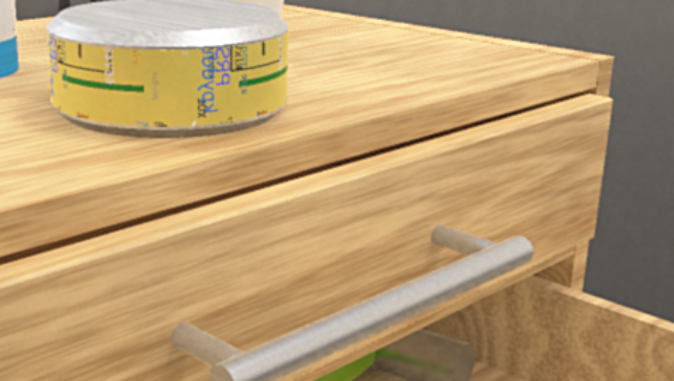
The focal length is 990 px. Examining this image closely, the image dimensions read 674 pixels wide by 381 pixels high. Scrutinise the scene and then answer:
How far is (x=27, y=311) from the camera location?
0.819 feet

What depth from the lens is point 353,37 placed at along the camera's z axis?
0.51 metres

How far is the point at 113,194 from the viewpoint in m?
0.28

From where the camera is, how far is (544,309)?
0.50m

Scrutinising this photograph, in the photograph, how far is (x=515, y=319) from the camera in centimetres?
51.1

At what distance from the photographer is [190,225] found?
287 mm

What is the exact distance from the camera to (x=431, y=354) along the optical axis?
491 millimetres

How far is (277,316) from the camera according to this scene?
324 mm

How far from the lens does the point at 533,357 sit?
50.8 cm

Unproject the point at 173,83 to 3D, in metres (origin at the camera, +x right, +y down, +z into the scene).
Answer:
(-0.052, -0.034, 0.312)
